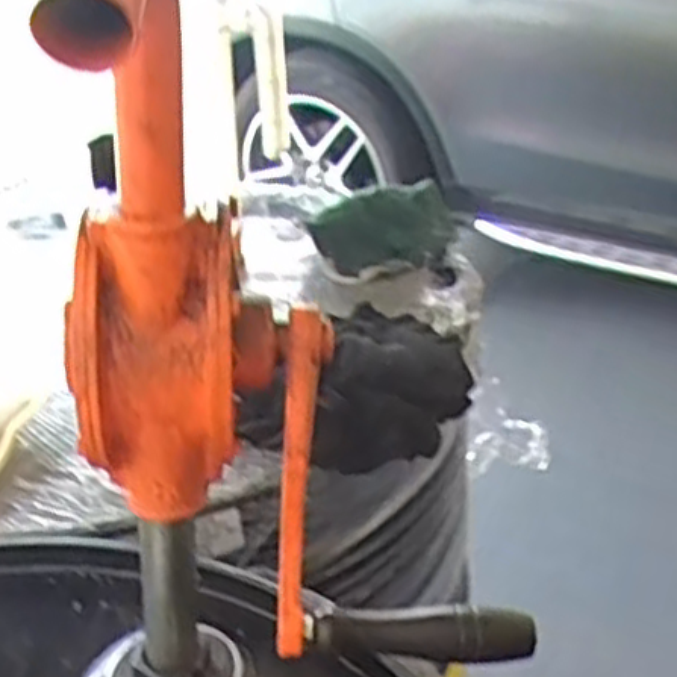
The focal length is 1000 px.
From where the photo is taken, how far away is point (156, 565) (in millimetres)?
452

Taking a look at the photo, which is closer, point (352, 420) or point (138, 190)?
point (138, 190)

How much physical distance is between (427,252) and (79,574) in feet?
1.538

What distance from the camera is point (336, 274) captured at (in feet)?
2.929

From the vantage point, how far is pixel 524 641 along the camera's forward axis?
1.329 ft

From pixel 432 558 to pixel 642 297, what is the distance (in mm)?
2157

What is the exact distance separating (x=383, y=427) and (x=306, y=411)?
0.264 meters

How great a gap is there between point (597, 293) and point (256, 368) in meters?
2.587

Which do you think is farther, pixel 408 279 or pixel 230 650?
pixel 408 279

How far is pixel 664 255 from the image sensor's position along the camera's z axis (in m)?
2.736

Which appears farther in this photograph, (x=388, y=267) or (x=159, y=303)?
(x=388, y=267)

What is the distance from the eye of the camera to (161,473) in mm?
421

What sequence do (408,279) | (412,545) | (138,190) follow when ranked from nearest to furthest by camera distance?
(138,190), (412,545), (408,279)

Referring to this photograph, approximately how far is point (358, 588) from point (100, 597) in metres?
0.211

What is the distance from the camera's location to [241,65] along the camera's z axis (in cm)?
88.0

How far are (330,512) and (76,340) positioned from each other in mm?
321

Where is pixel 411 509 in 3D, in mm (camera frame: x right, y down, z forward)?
(54, 127, 739)

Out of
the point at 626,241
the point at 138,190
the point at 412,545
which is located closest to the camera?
the point at 138,190

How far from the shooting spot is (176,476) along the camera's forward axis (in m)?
0.423

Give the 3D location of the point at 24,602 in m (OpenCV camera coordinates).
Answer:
(-0.179, 0.150, 0.564)

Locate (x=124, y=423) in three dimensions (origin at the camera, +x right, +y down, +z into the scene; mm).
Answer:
(-88, 35, 408)

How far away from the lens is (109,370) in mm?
392

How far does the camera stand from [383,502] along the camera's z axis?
69.2cm
